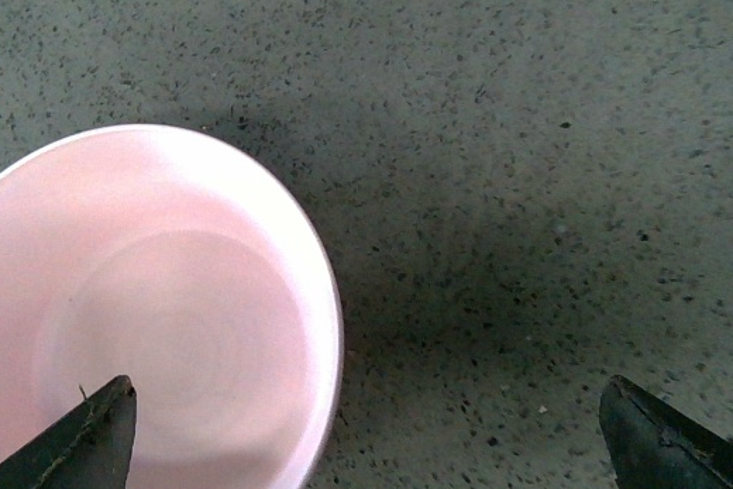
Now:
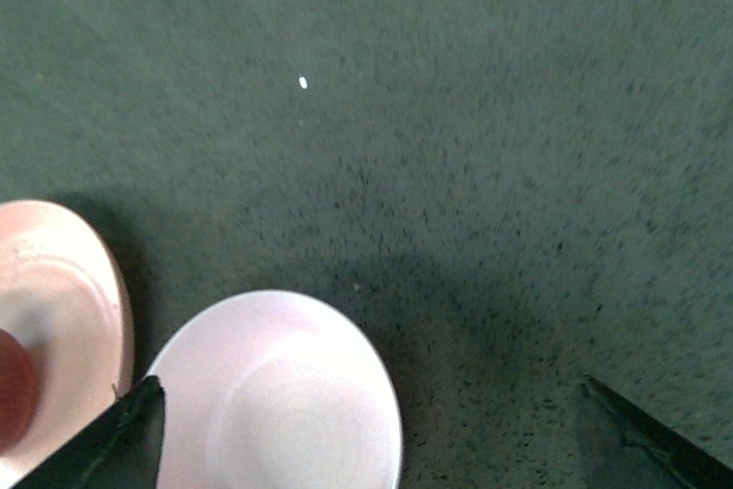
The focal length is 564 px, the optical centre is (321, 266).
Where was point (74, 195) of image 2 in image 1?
out of view
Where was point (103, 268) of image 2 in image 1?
out of view
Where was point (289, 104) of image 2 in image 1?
out of view
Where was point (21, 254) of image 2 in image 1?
out of view
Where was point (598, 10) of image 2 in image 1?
out of view
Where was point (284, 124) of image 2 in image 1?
out of view
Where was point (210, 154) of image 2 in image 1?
out of view
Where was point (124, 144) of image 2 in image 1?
out of view
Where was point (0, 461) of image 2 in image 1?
out of view
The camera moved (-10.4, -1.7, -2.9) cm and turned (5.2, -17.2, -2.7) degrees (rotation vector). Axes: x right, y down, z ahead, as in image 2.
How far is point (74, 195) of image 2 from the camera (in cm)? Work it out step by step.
In image 1: out of view, so can't triangulate
Depth ~ 39.8 cm
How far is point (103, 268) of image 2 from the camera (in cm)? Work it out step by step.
In image 1: out of view, so can't triangulate
Depth ~ 33.4 cm
